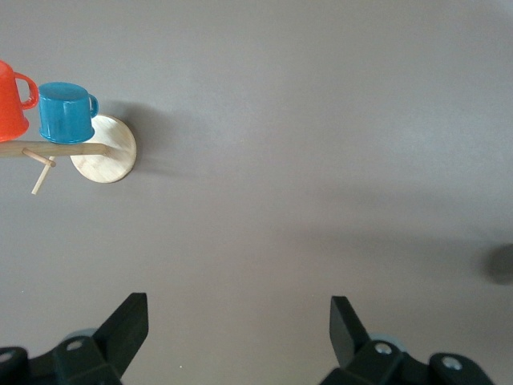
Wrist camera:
Q1. Relative to my fingertips, how far to the side is the red mug @ x=12, y=103 in mm? Use a full sentence.
A1. The side-to-side move that centers the gripper on the red mug @ x=12, y=103 is 258 millimetres left.

Q2. Find the distance between the red mug @ x=12, y=103 and the camera. Answer in mm. Use a full sentence.
A2. From the lens, the red mug @ x=12, y=103 is about 335 millimetres away.

